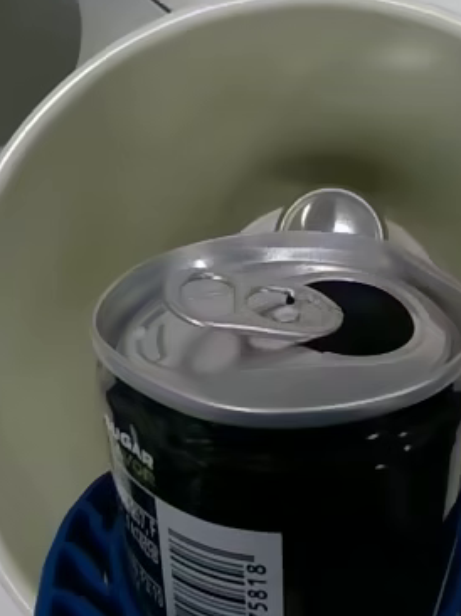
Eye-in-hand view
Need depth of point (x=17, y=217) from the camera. 0.219 m
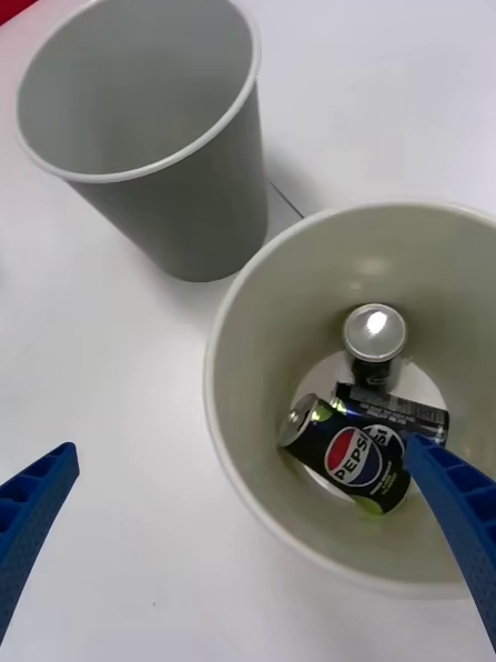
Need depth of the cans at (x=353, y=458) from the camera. 0.358 m
